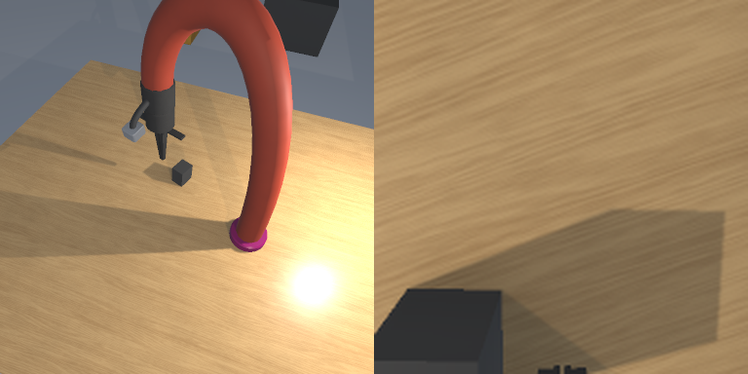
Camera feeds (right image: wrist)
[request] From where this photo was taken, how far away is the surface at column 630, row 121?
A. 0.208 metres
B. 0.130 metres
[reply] A
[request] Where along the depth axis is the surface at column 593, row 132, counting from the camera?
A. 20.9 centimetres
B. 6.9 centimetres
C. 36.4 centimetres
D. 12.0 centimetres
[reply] A
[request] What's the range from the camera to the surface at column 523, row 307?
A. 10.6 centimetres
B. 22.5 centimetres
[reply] B
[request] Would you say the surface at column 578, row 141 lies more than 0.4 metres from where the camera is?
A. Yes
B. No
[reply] B
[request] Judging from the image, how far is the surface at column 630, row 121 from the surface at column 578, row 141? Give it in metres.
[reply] 0.020 metres
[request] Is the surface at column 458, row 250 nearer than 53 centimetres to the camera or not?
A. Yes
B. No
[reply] A
